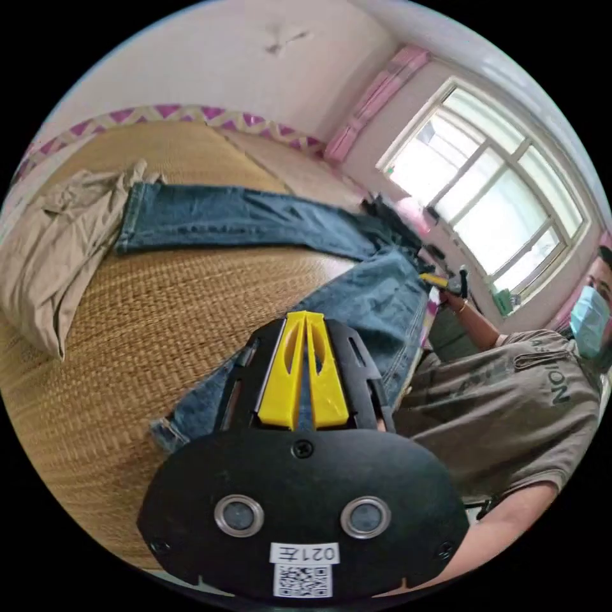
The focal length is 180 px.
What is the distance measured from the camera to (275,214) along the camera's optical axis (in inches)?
20.10

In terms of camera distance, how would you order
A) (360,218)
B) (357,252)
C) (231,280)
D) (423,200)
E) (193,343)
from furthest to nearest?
(423,200) > (360,218) > (357,252) > (231,280) > (193,343)

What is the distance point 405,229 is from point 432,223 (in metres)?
1.316

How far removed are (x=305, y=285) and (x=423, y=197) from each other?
2742 mm

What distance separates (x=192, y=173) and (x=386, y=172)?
273.8 cm

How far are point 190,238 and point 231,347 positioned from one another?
10.03 inches

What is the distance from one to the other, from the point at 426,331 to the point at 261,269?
67.6 centimetres

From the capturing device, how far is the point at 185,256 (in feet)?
1.002

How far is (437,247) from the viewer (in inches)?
75.30

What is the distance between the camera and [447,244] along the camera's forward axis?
189.2cm

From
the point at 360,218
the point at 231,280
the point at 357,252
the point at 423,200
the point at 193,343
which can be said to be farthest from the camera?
the point at 423,200

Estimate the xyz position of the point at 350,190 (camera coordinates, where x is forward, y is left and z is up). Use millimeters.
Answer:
(1508, -429, 1194)

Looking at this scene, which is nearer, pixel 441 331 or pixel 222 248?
pixel 222 248

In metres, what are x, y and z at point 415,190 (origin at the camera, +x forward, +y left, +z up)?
(1.953, -1.579, 1.747)

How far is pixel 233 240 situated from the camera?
378 mm

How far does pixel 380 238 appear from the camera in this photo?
90.4 centimetres

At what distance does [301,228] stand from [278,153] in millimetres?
1295

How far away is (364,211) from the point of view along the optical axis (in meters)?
1.232

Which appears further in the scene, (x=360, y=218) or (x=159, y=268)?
(x=360, y=218)

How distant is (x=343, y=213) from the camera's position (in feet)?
2.815

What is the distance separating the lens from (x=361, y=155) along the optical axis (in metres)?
2.063

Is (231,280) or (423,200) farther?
(423,200)

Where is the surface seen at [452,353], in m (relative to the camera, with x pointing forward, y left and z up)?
(2.065, -2.138, -0.620)
